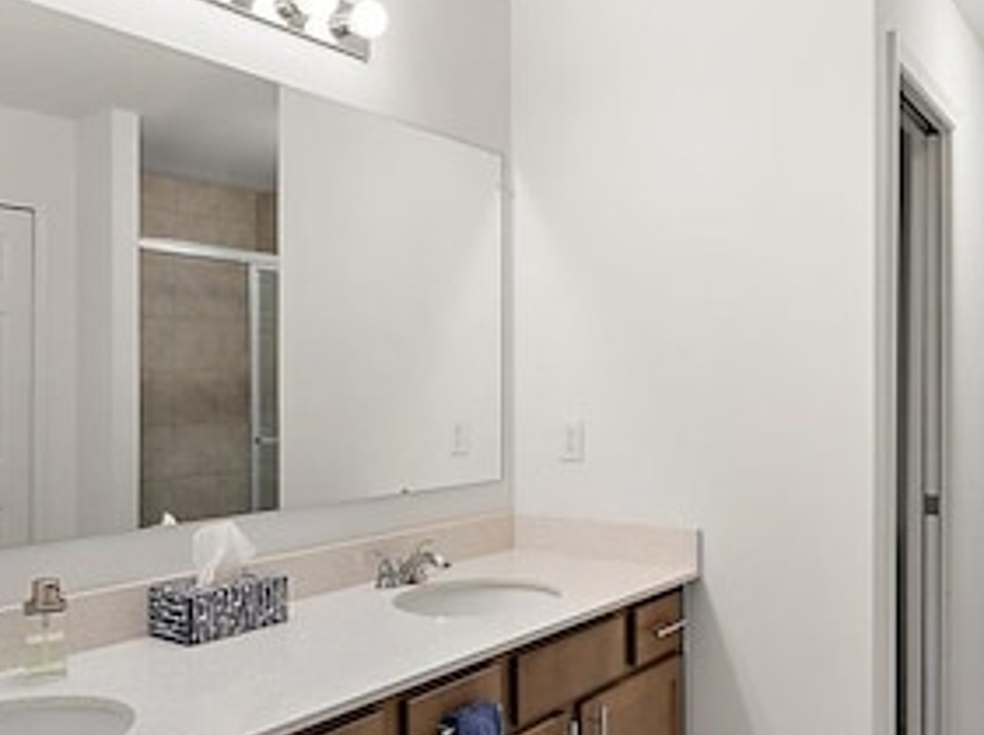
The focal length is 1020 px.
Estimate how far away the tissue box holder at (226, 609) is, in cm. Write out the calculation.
Edges: (146, 615), (291, 604)
True span: about 26.4 cm
Span in pixels = sqrt((291 - 146)^2 + (615 - 604)^2) = 145 px
Depth = focal length * true span / span in pixels = 1020 * 26.4 / 145 = 185.7 cm
